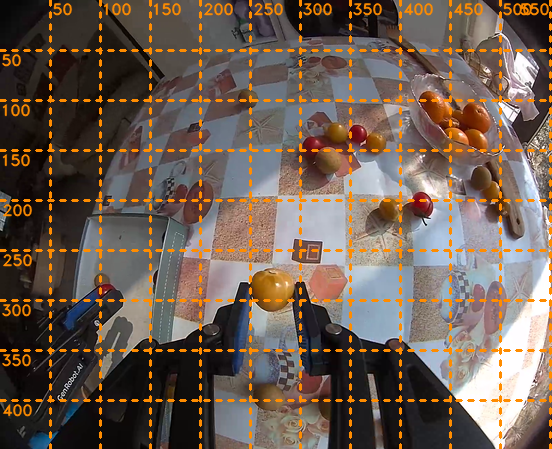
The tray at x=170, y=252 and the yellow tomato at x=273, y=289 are 13.2 cm apart.
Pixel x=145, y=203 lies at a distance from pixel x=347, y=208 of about 26.1 cm.
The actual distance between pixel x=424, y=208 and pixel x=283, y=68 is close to 30.0 cm.
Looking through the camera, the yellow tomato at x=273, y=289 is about 11.0 cm away.
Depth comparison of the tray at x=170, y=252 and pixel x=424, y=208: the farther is the tray at x=170, y=252.
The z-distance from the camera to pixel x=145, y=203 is 26.2 cm.
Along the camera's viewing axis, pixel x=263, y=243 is 19.5 cm out.
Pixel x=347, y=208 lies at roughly 18.1 cm from the camera.
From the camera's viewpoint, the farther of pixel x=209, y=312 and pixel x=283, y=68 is pixel x=283, y=68.
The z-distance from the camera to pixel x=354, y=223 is 17.6 cm.
